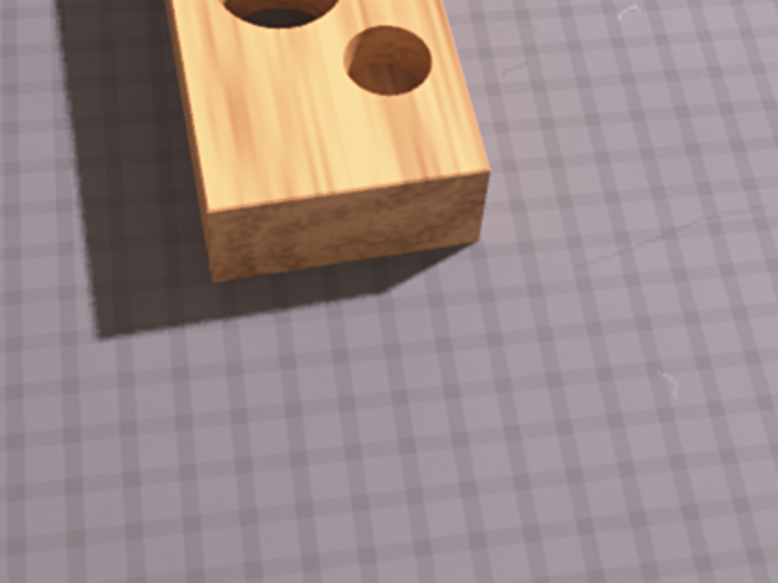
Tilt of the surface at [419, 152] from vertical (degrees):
90
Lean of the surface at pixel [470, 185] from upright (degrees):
0
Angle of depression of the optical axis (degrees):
60
